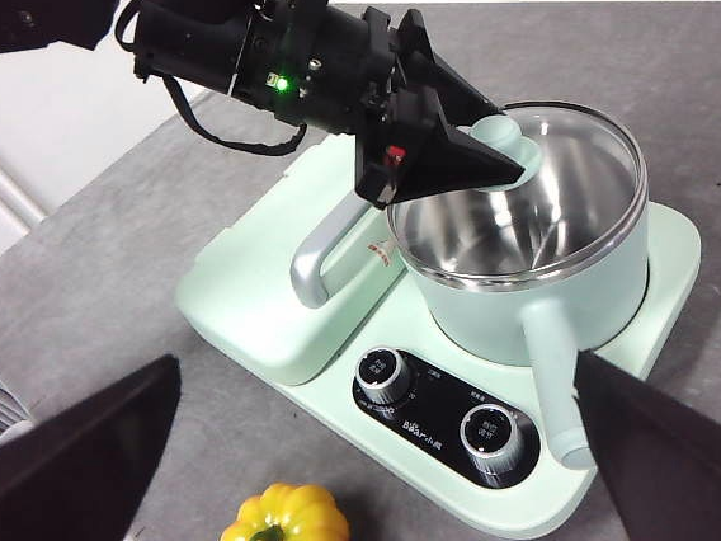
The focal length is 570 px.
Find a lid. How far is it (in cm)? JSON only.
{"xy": [583, 172], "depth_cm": 36.1}
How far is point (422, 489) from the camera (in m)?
0.34
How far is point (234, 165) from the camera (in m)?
0.77
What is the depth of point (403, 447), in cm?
35.5
